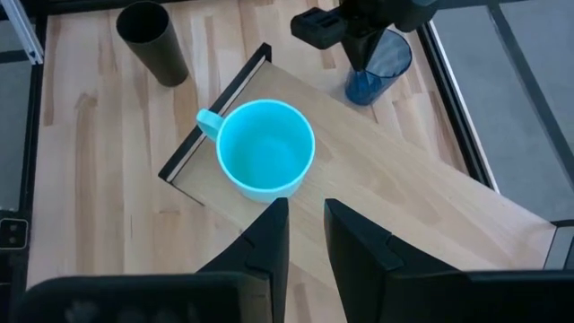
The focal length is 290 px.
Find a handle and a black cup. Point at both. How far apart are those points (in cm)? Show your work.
Handle: pixel (210, 121), depth ≈ 27.4 cm
Black cup: pixel (144, 26), depth ≈ 46.4 cm
Gap in the image plane ≈ 23.6 cm
Depth gap = 46.4 − 27.4 = 19.0 cm
Straight-line distance = √(gap in the image plane² + depth gap²) = √(23.6² + 19.0²) = 30.3 cm
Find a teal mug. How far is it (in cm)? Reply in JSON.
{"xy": [264, 137], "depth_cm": 32.5}
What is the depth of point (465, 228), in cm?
33.0
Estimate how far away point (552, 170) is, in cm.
145.5
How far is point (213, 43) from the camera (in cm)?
56.8
